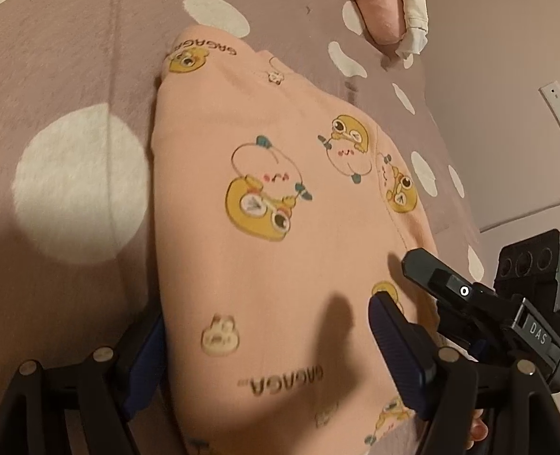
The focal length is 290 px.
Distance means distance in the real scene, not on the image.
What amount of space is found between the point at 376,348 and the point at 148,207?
12.5cm

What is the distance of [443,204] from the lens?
378mm

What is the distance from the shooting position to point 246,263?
0.352 feet

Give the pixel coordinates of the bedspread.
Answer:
[19, 52]

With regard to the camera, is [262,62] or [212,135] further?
[262,62]

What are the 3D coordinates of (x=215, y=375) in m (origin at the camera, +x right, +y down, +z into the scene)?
(-0.022, 0.050, 0.088)

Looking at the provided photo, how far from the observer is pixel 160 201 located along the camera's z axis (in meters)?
0.105

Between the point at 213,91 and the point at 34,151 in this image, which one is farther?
the point at 213,91

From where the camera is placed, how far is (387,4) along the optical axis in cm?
36.5

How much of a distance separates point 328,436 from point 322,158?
0.145 m

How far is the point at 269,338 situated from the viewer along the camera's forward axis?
0.100m

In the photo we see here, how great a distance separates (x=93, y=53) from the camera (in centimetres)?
11.2

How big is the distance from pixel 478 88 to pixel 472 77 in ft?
0.157

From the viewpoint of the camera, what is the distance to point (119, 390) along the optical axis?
64 millimetres

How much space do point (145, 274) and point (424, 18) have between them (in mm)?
561

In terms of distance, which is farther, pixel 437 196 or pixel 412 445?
pixel 437 196

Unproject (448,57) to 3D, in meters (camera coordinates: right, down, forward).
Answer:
(0.651, -0.650, 0.848)

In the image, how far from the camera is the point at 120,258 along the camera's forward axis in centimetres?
9.6
